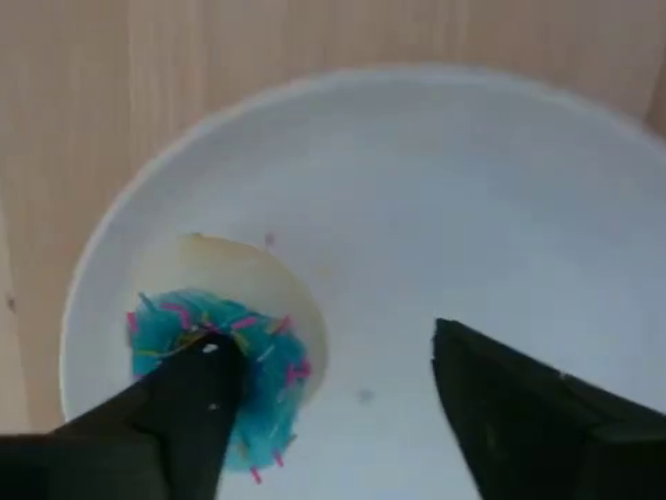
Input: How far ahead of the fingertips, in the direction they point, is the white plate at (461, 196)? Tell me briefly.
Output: Roughly 21mm.
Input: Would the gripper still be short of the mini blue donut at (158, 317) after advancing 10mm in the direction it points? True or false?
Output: true
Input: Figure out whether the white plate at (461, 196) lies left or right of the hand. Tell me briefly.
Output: Right, I think.
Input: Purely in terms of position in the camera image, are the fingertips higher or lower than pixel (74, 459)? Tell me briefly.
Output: The fingertips are higher in the camera image.
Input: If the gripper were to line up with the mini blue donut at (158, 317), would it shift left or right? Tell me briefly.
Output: Looks like left.
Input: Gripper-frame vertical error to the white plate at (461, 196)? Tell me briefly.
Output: That's 29mm up, gripper frame.
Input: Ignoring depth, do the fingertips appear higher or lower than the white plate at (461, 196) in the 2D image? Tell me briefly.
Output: In the 2D image, the fingertips appear lower than the white plate at (461, 196).
